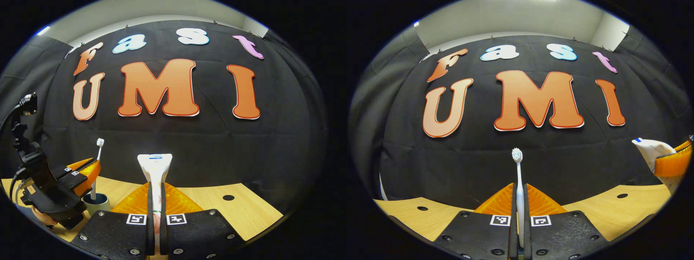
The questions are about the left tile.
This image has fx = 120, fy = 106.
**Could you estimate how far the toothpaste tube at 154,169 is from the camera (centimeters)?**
I'd say 14.7 centimeters.

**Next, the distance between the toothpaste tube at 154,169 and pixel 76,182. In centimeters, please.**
13.8 centimeters or so.

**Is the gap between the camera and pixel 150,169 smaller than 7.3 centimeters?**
No

